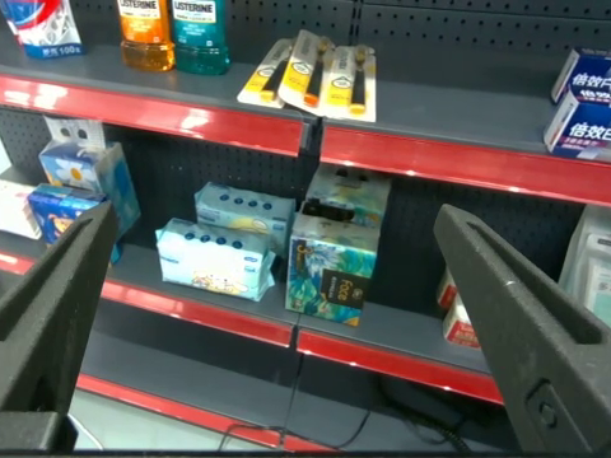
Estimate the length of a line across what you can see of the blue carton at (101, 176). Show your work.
Real size ≈ 21.2 cm
Edge pixels: (56, 140), (139, 207)
Size in the image = sqrt((139 - 56)^2 + (207 - 140)^2) = 107 px
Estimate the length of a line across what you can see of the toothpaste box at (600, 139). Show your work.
Real size ≈ 5.7 cm
Edge pixels: (598, 160), (605, 102)
Size in the image = sqrt((605 - 598)^2 + (160 - 102)^2) = 58 px
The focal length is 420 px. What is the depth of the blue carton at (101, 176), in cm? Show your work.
Depth = focal length * real size / size in the image = 420 * 21.2 / 107 = 83.2 cm
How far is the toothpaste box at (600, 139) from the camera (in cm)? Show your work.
Depth = focal length * real size / size in the image = 420 * 5.7 / 58 = 41.3 cm
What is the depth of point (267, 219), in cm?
79.6
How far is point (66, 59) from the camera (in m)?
0.60
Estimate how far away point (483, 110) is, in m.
0.49
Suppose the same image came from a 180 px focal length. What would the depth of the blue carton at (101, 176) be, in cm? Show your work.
Depth = focal length * real size / size in the image = 180 * 21.2 / 107 = 35.7 cm
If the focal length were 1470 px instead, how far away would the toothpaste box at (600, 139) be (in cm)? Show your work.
Depth = focal length * real size / size in the image = 1470 * 5.7 / 58 = 144.5 cm
